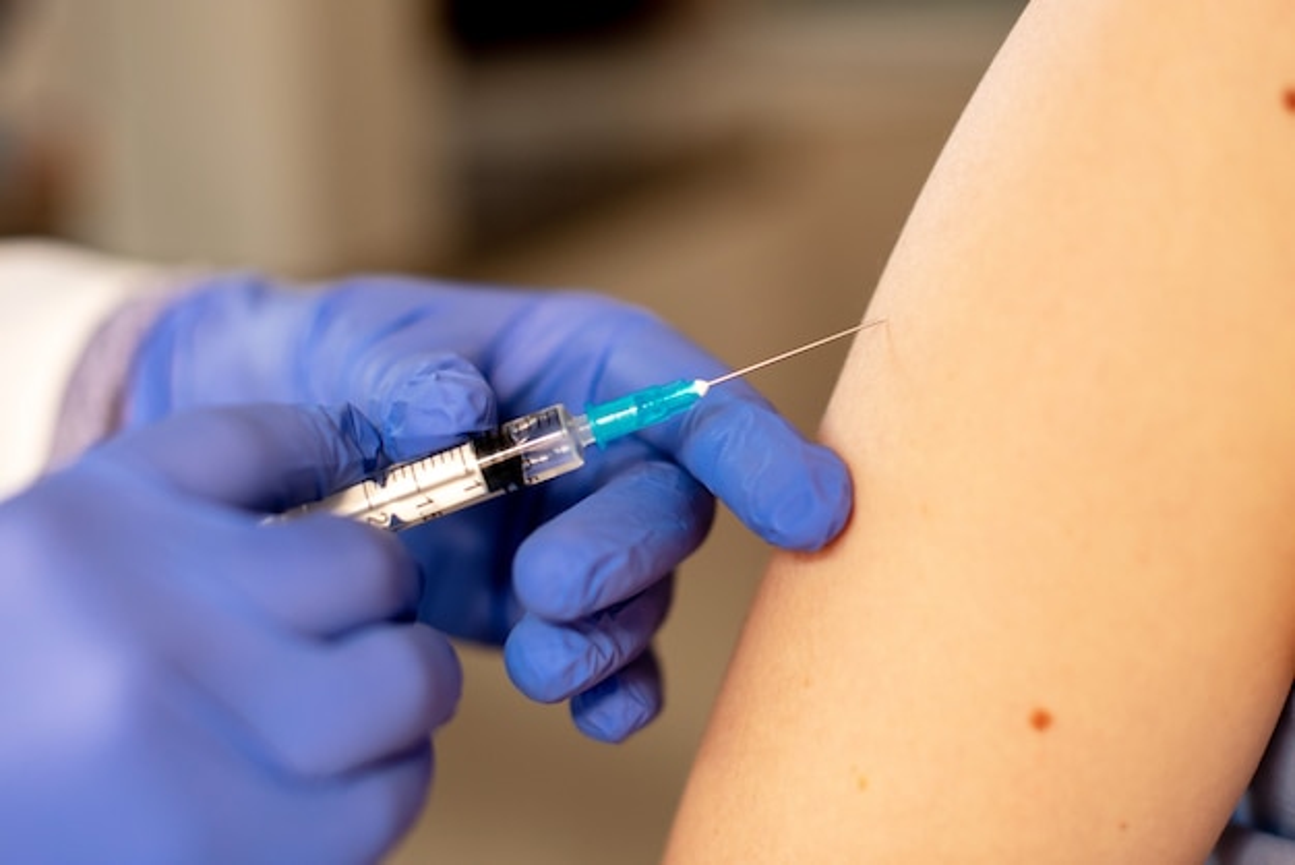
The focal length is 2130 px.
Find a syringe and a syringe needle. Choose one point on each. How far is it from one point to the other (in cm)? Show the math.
Syringe: pixel (520, 454), depth: about 31.3 cm
Syringe needle: pixel (793, 352), depth: about 31.9 cm
Difference across the image: about 4.3 cm
Depth difference = 31.9 - 31.3 = 0.6 cm
Total distance = sqrt(difference across the image^2 + depth difference^2) = sqrt(4.3^2 + 0.6^2) = 4.3 cm
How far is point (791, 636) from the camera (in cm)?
30.3
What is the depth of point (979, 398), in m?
0.291
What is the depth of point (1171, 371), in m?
0.284
